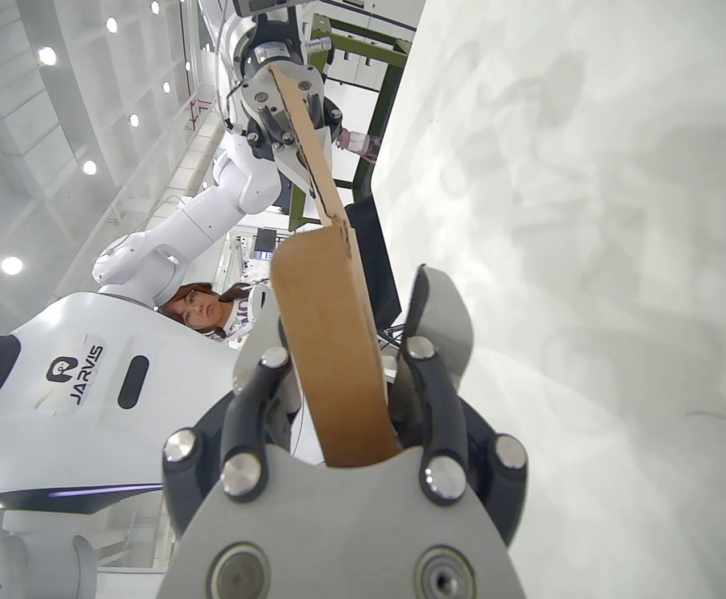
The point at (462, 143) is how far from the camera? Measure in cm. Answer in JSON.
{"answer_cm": 33.4}
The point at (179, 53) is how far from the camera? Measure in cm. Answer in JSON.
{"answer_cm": 523.7}
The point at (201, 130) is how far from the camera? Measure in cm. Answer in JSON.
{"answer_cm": 597.9}
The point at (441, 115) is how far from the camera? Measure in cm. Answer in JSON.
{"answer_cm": 37.9}
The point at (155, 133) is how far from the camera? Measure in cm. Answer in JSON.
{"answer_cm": 522.4}
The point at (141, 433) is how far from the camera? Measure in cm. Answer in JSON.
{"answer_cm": 31.8}
